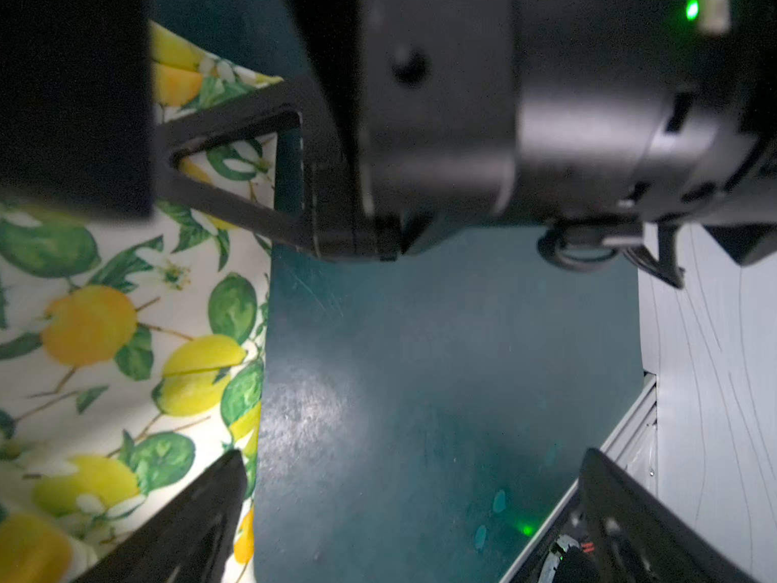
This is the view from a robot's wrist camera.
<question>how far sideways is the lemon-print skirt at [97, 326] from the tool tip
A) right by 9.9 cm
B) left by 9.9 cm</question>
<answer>B) left by 9.9 cm</answer>
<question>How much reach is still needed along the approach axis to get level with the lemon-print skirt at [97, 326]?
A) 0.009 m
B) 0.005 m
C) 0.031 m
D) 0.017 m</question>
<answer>C) 0.031 m</answer>
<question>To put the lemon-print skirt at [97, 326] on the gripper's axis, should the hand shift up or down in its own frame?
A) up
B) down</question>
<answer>A) up</answer>
